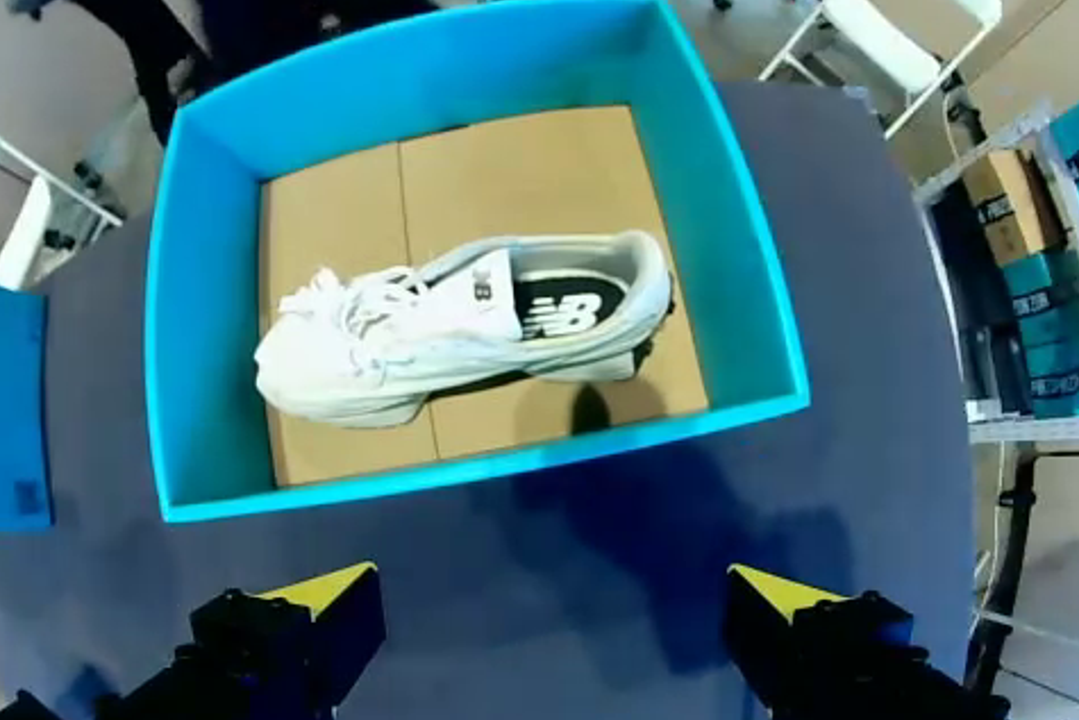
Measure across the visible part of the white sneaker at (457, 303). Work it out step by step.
Physical span ≈ 7.5 cm
Edges: (448, 256), (473, 383)
Span in pixels = √((473 − 448)² + (383 − 256)²) = 129 px
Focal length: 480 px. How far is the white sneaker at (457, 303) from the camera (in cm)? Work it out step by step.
Depth = focal length × physical span / span in pixels = 480 × 7.5 / 129 = 27.9 cm
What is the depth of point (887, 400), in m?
0.369
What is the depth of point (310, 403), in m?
0.293
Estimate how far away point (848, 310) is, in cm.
37.4
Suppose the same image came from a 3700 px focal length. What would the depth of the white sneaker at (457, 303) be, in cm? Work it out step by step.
Depth = focal length × physical span / span in pixels = 3700 × 7.5 / 129 = 215.1 cm
